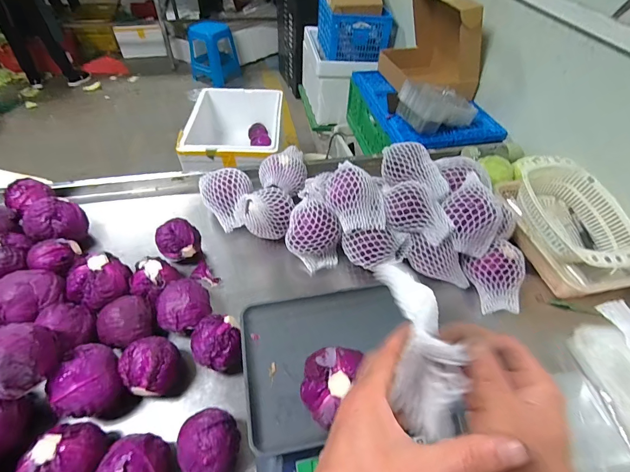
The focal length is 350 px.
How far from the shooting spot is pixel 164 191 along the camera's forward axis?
1001 millimetres

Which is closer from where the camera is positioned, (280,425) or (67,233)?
(280,425)

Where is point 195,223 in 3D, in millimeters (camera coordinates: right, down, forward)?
(-319, -34, 930)

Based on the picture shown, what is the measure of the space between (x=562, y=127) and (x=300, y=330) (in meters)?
1.123

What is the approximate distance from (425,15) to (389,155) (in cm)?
95.6

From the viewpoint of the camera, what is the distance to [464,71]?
1267 mm

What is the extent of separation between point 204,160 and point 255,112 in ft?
1.810

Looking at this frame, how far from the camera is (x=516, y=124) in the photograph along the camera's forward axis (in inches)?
51.05

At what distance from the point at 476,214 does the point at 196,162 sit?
3.891 feet

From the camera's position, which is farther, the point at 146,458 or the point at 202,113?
the point at 202,113

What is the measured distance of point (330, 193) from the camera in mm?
818

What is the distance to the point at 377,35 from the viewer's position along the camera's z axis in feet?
6.169

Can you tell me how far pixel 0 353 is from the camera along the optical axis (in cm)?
49.9

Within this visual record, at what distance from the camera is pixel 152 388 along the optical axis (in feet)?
1.932

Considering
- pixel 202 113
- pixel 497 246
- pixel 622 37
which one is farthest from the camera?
pixel 202 113

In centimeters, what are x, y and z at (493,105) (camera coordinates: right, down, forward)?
(68.4, -50.1, 133.4)

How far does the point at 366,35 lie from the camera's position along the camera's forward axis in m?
1.875

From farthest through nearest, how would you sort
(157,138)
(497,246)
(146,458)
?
1. (157,138)
2. (497,246)
3. (146,458)

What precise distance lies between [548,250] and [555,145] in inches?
24.19

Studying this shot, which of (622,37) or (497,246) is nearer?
(497,246)

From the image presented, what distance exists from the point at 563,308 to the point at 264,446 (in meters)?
0.714

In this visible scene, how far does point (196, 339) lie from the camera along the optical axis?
0.631m

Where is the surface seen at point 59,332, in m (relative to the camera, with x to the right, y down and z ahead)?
(-0.443, 0.167, 0.603)
